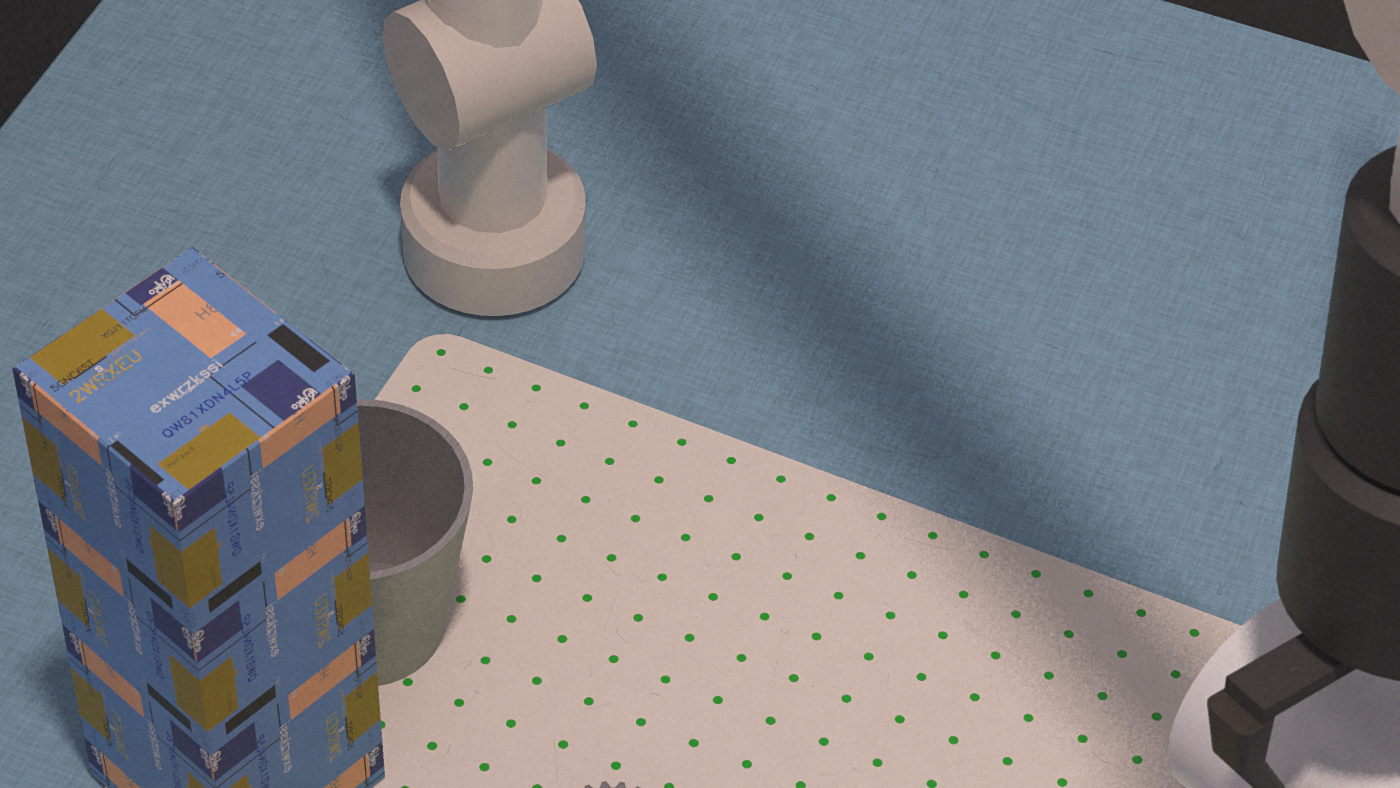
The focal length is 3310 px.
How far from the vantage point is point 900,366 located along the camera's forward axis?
1284 mm

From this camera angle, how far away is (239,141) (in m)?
1.353

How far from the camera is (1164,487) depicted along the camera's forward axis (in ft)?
4.097

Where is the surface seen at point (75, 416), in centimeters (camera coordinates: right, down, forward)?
(-18.3, 0.7, 97.2)

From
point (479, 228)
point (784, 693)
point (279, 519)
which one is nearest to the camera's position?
point (279, 519)

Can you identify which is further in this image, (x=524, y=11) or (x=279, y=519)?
(x=524, y=11)

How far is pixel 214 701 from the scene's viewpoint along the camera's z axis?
1032 mm

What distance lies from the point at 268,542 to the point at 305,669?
2.95 inches

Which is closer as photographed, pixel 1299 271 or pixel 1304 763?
pixel 1304 763

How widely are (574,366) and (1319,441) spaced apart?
0.504m

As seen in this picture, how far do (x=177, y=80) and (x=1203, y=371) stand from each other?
0.439 m

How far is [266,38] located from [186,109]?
0.172 feet

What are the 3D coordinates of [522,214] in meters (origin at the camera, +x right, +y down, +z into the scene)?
(-0.068, -0.069, 1.273)

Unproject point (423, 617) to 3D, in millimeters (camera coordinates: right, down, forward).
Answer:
(-96, 78, 1148)

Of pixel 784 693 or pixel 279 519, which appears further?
pixel 784 693

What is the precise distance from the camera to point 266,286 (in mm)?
1302

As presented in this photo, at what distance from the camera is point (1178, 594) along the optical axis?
1.216m

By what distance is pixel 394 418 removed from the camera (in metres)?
1.159

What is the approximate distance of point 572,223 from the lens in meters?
1.283

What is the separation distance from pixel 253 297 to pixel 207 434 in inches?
2.17

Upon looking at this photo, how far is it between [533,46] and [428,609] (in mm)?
214

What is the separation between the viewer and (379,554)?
1203 millimetres

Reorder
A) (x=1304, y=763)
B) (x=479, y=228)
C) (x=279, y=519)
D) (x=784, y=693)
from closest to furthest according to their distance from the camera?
(x=1304, y=763) < (x=279, y=519) < (x=784, y=693) < (x=479, y=228)
